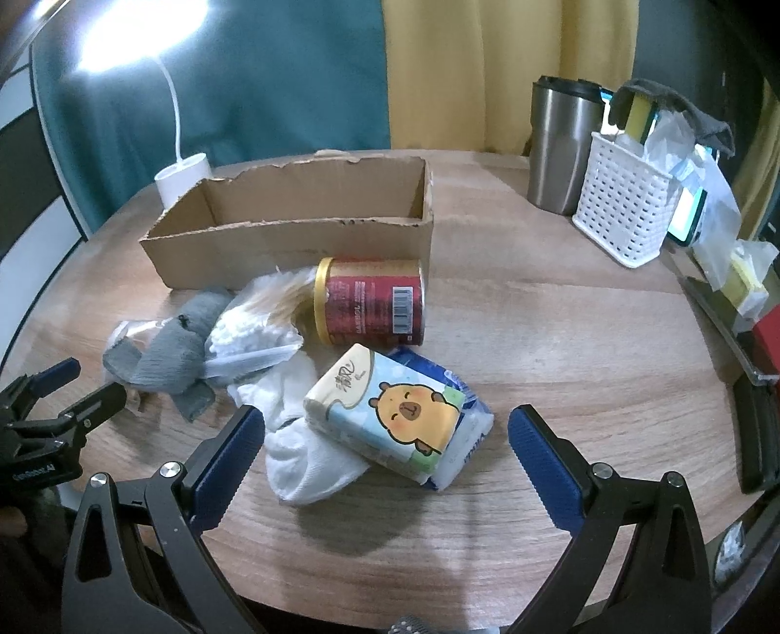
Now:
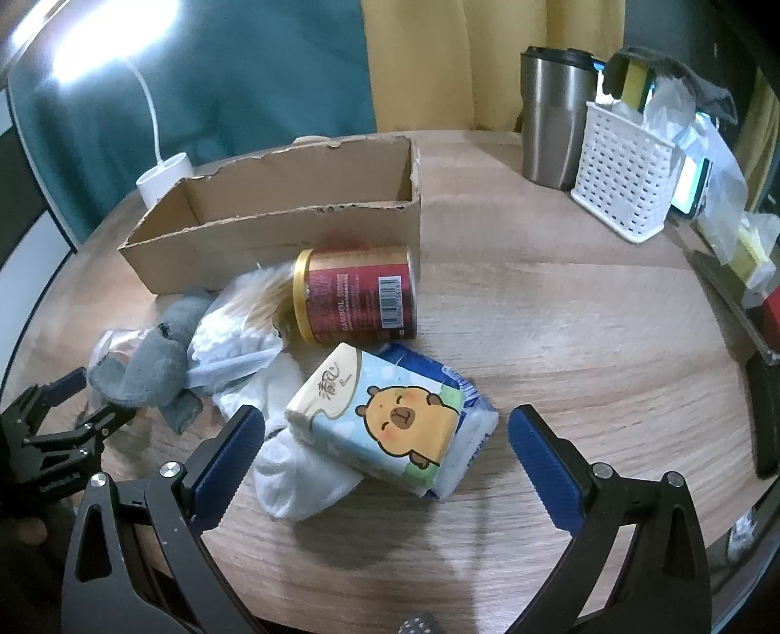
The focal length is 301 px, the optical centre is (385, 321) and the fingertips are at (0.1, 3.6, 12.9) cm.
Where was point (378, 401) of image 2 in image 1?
[389, 395]
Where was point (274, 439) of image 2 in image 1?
[288, 427]
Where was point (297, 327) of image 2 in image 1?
[314, 327]
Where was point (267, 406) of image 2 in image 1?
[283, 398]
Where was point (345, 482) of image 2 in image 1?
[354, 469]
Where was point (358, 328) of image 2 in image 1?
[370, 332]
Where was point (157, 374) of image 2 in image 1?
[175, 363]
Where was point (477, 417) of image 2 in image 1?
[475, 418]
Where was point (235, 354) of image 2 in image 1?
[254, 348]
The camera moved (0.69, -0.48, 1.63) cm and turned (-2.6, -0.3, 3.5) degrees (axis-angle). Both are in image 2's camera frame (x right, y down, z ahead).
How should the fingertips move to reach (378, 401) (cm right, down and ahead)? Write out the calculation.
In image 1: (389, 395)
Lens distortion: small
Corrected for the turn = (389, 395) rotated by (2.6, 0.3, -3.5) degrees = (395, 380)
Shift in y = 380 - 401 = -21 px
Pixels from centre = 380 - 321 = 59 px
Depth = (focal length * move down - pixels from centre * move ahead) / shift = (301 * (-0.48) - 59 * 1.63) / (-21) = (-144.48 - 96.17) / (-21) = -240.65 / (-21) = 11.5 cm
Right of the camera = (x - centre x) * depth / focal length = (378 - 385) * 11.5 / 301 = -0.3 cm
Down from the camera = (y - centre y) * depth / focal length = (401 - 321) * 11.5 / 301 = 3.1 cm
From the fingertips = (right, down, depth) - fingertips = (-0.3, 3.1, 11.5) - (0.1, 3.6, 12.9) = (-0.4, -0.5, -1.4) cm
Would closing now pinch that exact spot? yes
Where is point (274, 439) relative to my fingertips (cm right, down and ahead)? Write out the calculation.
In image 1: (288, 427)
Lens distortion: too large to triangulate
Depth ~ 12.4 cm
Right of the camera ~ -5.1 cm
Down from the camera ~ 5.4 cm
From the fingertips = (right, down, depth) - fingertips = (-5.1, 5.4, 12.4) - (0.1, 3.6, 12.9) = (-5.2, 1.8, -0.5) cm
Would closing now pinch that exact spot? no
